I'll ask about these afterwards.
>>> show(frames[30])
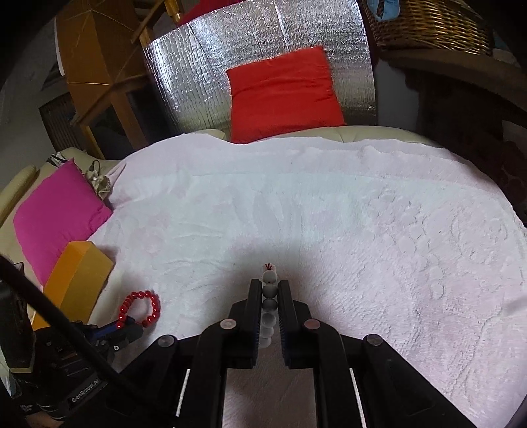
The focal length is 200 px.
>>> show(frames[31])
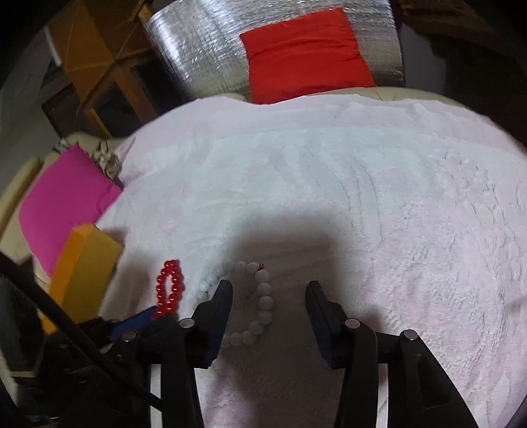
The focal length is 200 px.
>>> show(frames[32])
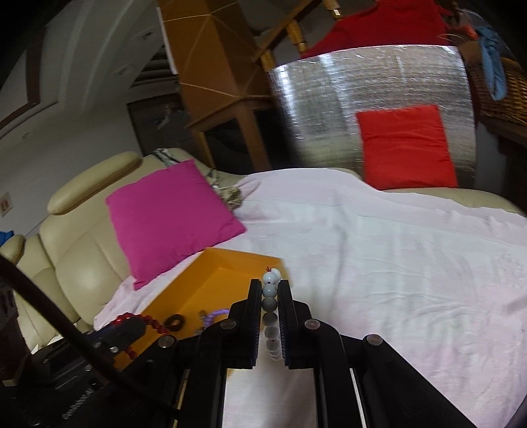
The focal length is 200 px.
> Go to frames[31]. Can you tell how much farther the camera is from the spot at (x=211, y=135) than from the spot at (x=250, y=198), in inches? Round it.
7 inches.
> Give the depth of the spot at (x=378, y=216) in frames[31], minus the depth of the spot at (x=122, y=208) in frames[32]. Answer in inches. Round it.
-16 inches.
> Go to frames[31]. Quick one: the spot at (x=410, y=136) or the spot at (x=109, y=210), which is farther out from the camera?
The spot at (x=109, y=210).
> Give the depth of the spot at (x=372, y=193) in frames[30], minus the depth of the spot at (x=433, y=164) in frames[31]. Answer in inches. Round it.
4 inches.
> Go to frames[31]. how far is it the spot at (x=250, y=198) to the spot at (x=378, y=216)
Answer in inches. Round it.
5 inches.
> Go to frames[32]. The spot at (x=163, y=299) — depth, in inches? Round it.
14 inches.
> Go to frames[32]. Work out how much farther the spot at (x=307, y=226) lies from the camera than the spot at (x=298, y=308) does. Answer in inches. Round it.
17 inches.
